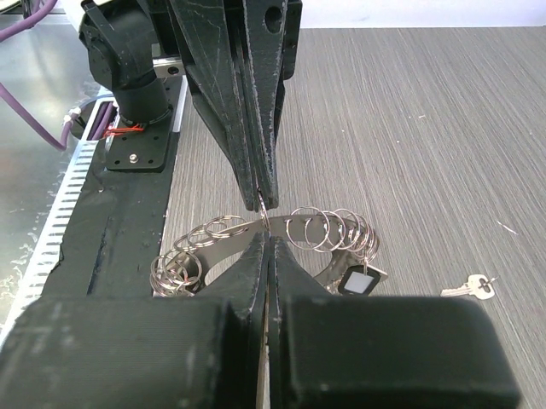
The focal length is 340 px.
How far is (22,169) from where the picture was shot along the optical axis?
0.40 meters

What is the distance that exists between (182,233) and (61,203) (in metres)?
0.14

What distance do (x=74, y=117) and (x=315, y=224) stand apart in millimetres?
415

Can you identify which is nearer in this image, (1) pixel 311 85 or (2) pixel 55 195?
(2) pixel 55 195

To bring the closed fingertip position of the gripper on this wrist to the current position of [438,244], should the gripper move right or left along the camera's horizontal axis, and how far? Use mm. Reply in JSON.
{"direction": "right", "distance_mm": 174}

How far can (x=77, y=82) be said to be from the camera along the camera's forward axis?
494mm

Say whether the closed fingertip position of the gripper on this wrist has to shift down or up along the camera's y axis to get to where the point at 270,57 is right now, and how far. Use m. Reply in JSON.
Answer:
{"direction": "up", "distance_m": 0.077}

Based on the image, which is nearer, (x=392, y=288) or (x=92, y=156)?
(x=392, y=288)

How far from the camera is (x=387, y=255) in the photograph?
0.34 meters

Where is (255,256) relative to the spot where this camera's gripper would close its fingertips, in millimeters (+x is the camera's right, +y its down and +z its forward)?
(-4, 0, -35)

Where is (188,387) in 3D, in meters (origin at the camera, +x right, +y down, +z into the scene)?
(-0.008, 0.016, 0.030)

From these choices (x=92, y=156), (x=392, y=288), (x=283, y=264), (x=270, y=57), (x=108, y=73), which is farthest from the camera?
(x=92, y=156)

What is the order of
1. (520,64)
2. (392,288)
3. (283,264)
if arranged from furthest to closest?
1. (520,64)
2. (392,288)
3. (283,264)

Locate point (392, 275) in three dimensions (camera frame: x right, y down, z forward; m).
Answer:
(0.116, 0.070, 0.327)

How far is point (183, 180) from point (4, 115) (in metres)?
0.28

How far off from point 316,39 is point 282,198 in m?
0.34

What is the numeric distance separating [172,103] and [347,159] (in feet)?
0.82

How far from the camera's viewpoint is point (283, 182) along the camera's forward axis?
1.284 feet

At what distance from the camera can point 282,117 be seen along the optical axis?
456mm

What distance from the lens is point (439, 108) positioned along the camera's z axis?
471 millimetres

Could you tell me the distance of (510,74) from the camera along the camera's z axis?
1.706ft

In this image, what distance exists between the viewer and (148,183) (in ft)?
1.27

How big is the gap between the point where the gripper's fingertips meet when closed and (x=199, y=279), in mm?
61

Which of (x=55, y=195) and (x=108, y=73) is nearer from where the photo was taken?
(x=108, y=73)

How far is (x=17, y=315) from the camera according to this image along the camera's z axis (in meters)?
0.30

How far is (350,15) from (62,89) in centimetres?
50.9

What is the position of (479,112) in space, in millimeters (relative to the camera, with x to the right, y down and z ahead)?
(290, -129, 467)
